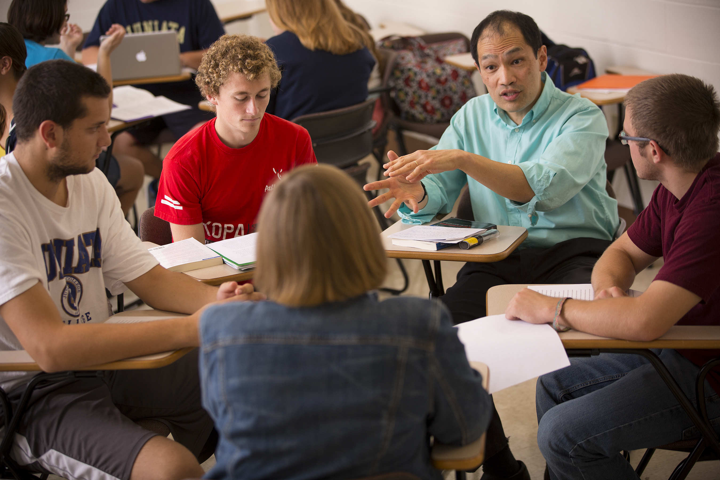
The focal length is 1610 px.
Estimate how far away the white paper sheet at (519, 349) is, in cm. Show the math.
Edge pixels: (468, 360), (554, 330)
Actual size: about 20.5 cm
Apparent size = sqrt((554 - 468)^2 + (360 - 330)^2) = 91 px
Distance from the camera = focal length * actual size / apparent size = 1610 * 20.5 / 91 = 362.7 cm
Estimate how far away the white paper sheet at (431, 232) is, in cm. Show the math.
Edge pixels: (388, 237), (485, 229)
Actual size: about 24.3 cm
Apparent size = sqrt((485 - 388)^2 + (237 - 229)^2) = 97 px
Distance from the camera = focal length * actual size / apparent size = 1610 * 24.3 / 97 = 403.3 cm
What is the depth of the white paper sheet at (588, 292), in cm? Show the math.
Edge pixels: (537, 292), (641, 292)
Actual size: about 24.5 cm
Apparent size = 641 - 537 = 104 px
Distance from the camera = focal length * actual size / apparent size = 1610 * 24.5 / 104 = 379.3 cm
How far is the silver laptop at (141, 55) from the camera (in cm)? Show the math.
Edge pixels: (110, 58), (179, 53)
Actual size: about 23.2 cm
Apparent size = sqrt((179 - 110)^2 + (58 - 53)^2) = 69 px
Distance from the camera = focal length * actual size / apparent size = 1610 * 23.2 / 69 = 541.3 cm
